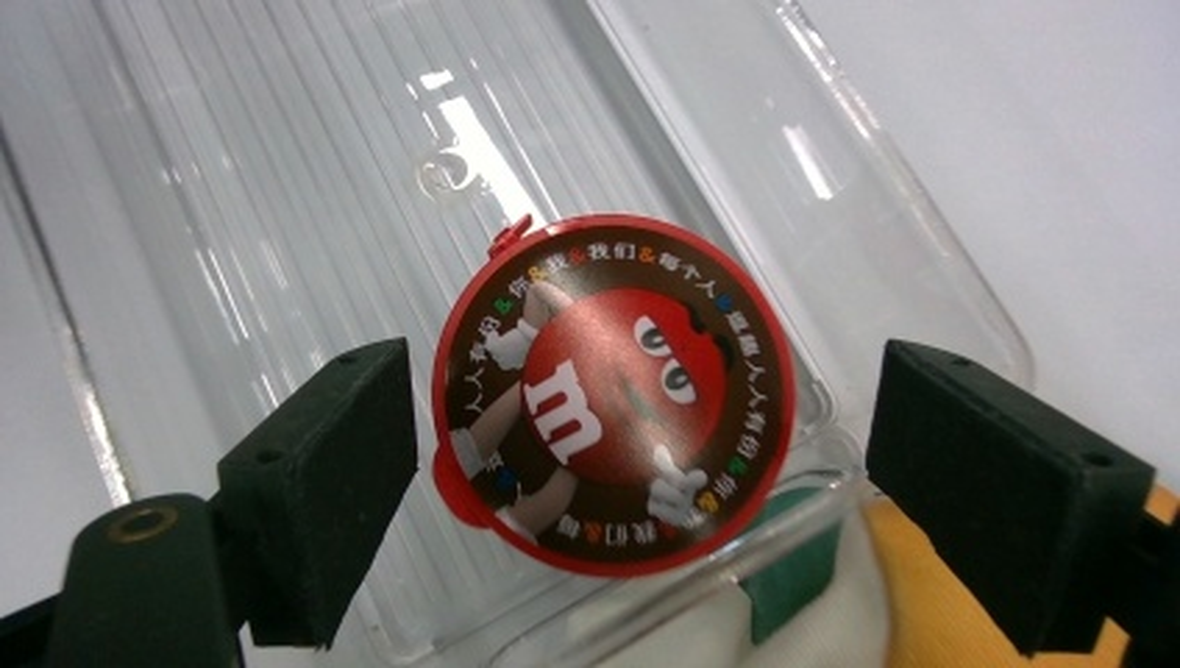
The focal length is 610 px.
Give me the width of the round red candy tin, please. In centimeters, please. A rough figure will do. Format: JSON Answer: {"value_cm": 6}
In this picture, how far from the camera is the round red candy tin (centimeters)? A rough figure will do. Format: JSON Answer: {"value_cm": 10}
